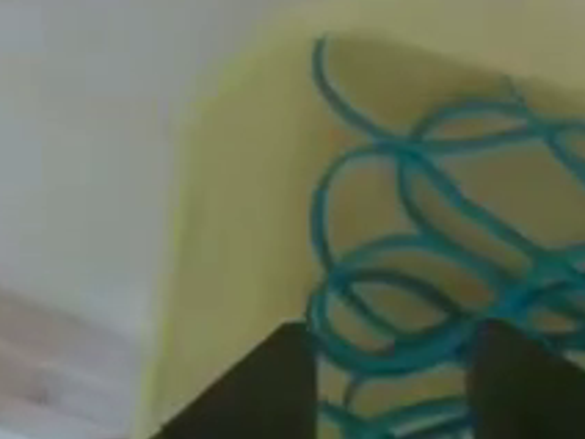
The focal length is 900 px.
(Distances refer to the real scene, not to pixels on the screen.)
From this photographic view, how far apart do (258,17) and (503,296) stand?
0.073 meters

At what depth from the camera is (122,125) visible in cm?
17.5

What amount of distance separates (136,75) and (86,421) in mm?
86

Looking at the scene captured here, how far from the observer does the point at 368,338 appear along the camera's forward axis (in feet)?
0.617

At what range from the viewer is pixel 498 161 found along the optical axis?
0.167 m

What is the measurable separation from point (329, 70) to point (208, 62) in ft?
0.075

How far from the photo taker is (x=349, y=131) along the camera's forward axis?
169 mm

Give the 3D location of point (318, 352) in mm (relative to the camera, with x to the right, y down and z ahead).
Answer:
(6, 28, 190)

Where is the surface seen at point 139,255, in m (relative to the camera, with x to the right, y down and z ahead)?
(-0.032, 0.007, 0.187)

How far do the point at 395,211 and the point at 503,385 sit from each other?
0.281ft

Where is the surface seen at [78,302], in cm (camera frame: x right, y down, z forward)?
(-4.6, 1.8, 19.5)

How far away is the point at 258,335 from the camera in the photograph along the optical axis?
0.192 metres

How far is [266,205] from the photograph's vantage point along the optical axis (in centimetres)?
17.8

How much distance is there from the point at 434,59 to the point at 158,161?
0.188 ft

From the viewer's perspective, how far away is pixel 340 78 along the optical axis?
164 millimetres

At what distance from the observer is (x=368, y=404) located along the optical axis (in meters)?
0.195

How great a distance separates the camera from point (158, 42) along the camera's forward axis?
0.546ft
